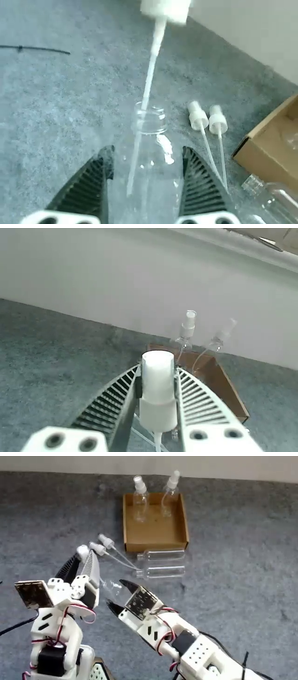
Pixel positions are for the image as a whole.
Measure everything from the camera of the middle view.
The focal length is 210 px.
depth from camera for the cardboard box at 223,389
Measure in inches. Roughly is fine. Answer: 15
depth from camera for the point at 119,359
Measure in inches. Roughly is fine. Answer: 16
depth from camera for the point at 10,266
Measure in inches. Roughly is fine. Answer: 17
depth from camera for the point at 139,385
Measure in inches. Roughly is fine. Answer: 5
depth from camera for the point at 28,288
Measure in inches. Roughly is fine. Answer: 18
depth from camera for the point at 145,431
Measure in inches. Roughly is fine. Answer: 12
